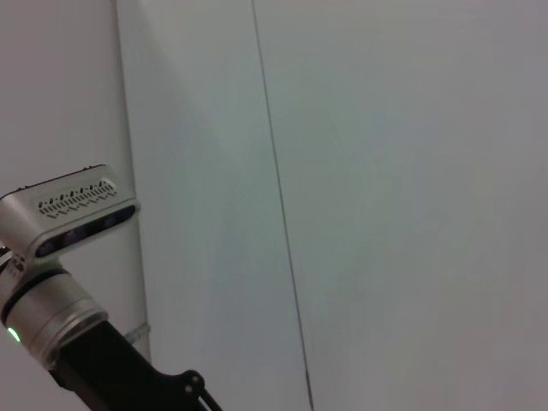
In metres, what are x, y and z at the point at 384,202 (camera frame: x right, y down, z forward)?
(0.105, -0.004, 0.517)

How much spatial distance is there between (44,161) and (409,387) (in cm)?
57.3

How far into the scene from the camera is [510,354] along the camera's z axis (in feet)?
1.466

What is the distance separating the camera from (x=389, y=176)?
1.678 feet

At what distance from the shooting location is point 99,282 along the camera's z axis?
0.794 metres

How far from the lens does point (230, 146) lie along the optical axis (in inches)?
26.61

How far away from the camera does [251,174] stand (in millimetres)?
652

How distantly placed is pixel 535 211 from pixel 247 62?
14.87 inches

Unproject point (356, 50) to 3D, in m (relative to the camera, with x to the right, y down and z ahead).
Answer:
(0.078, -0.159, 0.527)

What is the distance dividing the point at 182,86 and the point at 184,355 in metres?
0.395

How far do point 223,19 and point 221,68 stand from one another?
0.061 m

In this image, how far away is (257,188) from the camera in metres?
0.645

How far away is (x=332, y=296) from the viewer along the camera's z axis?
1.882 feet

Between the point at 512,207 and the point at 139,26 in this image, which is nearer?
the point at 512,207

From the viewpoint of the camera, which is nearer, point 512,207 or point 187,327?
point 512,207

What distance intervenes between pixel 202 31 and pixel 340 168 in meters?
0.297

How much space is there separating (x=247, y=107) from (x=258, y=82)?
0.116ft

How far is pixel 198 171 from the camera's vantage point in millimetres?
728

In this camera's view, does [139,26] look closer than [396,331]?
No

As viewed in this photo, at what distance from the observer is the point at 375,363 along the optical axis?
0.545 m

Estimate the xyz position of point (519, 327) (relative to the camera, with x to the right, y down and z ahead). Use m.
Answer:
(0.201, 0.102, 0.440)
